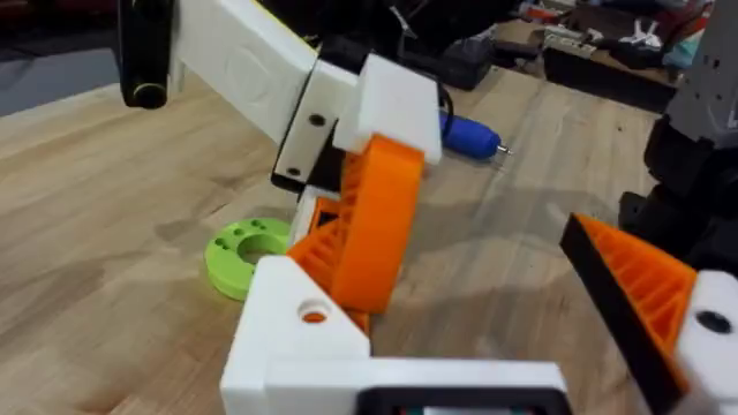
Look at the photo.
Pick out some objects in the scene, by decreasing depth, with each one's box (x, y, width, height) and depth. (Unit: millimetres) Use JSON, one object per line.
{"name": "blue screwdriver", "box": [439, 112, 73, 48], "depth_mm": 563}
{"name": "green plastic ring", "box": [204, 218, 85, 83], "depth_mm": 343}

